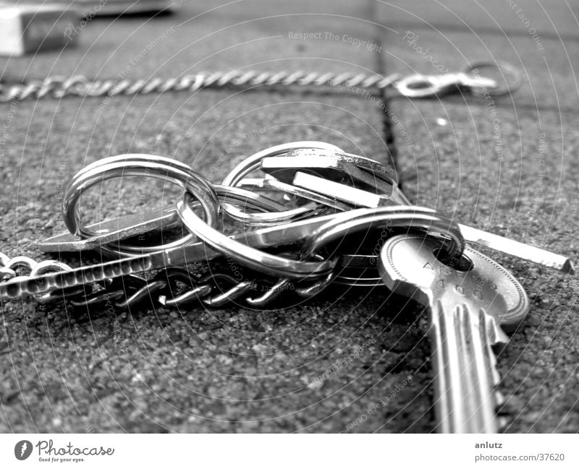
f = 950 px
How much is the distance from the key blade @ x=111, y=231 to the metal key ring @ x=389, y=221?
I get 1.8 inches.
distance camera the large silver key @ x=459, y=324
Approximately 5.5 inches.
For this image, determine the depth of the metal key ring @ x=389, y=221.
About 5.6 inches from the camera.
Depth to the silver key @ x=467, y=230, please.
Roughly 6.1 inches.
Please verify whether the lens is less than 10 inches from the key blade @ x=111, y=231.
Yep
